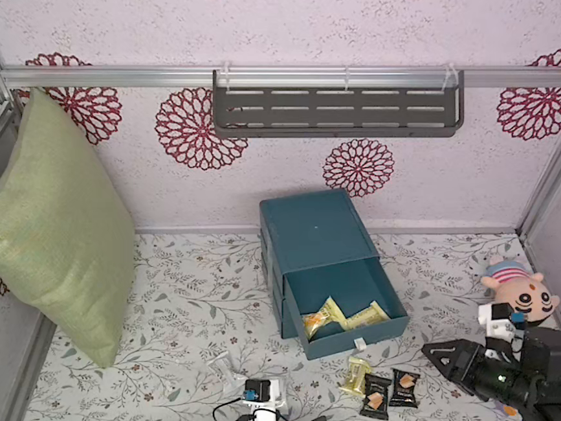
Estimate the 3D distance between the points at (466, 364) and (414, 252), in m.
0.553
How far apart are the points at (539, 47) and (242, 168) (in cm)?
65.4
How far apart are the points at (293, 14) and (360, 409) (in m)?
0.748
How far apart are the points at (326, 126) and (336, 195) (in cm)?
13.8
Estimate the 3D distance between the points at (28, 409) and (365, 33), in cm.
97.7
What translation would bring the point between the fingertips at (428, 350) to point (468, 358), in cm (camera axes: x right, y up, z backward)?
2.4, 0.5, 10.6
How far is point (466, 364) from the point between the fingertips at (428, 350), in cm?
11.0
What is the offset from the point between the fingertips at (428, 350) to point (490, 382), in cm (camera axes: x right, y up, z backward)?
5.2, -2.8, 11.5
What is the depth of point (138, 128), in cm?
106.3
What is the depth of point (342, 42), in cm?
92.4
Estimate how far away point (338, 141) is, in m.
1.103
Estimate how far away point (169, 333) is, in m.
1.048
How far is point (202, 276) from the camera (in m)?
1.150
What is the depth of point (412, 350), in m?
1.026
